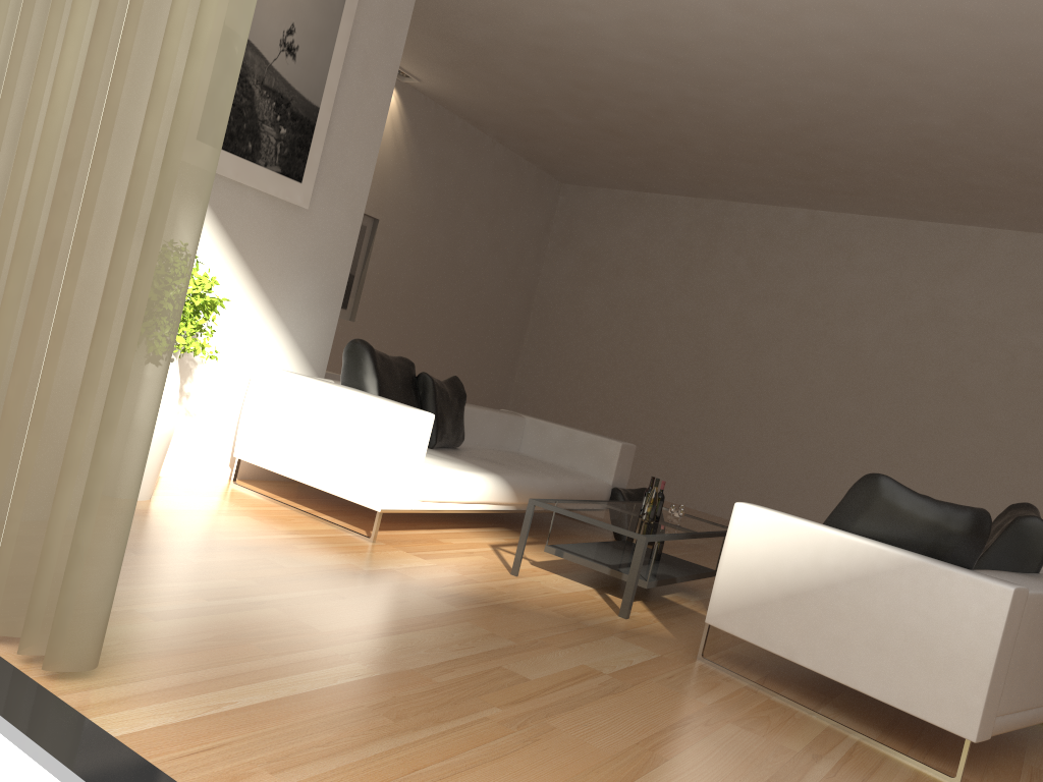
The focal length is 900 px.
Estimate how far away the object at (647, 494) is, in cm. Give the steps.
Endpoints: (650, 478), (644, 516)
Actual size ≈ 23.1 cm
Size in the image = √((650 − 644)² + (516 − 478)²) = 38 px
Depth = focal length × actual size ÷ size in the image = 900 × 23.1 ÷ 38 = 547.1 cm
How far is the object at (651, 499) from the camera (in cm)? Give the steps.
Endpoints: (656, 477), (646, 521)
Actual size ≈ 25.7 cm
Size in the image = √((656 − 646)² + (521 − 477)²) = 45 px
Depth = focal length × actual size ÷ size in the image = 900 × 25.7 ÷ 45 = 514.0 cm
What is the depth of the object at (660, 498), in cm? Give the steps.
Endpoints: (664, 480), (656, 521)
Actual size ≈ 24.1 cm
Size in the image = √((664 − 656)² + (521 − 480)²) = 42 px
Depth = focal length × actual size ÷ size in the image = 900 × 24.1 ÷ 42 = 516.4 cm
